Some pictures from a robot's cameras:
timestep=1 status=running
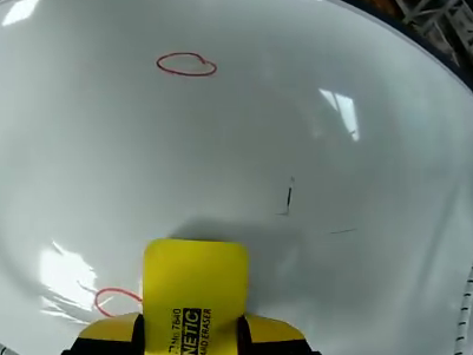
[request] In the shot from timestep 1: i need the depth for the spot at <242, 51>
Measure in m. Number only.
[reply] 0.173
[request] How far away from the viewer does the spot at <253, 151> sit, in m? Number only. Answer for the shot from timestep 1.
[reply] 0.156
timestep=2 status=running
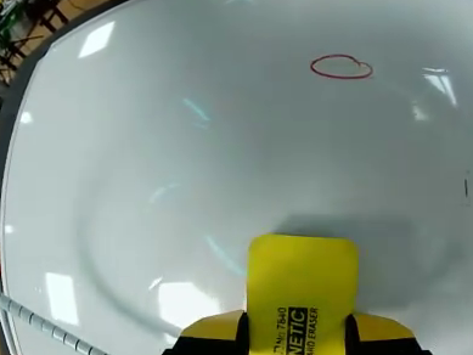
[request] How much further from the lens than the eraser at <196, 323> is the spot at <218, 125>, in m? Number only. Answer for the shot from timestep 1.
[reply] 0.068
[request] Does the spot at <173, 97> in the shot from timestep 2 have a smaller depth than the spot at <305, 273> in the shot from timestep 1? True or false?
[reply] False.
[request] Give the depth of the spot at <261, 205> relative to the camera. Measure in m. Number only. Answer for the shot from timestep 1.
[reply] 0.150
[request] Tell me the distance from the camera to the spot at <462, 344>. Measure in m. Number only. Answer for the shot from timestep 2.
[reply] 0.085
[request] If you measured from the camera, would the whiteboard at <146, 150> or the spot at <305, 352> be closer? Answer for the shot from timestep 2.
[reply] spot at <305, 352>
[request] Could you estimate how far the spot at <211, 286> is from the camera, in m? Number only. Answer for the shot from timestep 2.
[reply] 0.134
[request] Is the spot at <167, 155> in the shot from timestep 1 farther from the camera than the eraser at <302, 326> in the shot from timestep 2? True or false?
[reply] True.
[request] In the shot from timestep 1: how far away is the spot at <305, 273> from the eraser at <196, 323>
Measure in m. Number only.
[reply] 0.085
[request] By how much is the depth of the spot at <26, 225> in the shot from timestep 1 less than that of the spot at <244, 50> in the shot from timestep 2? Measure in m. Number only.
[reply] 0.052
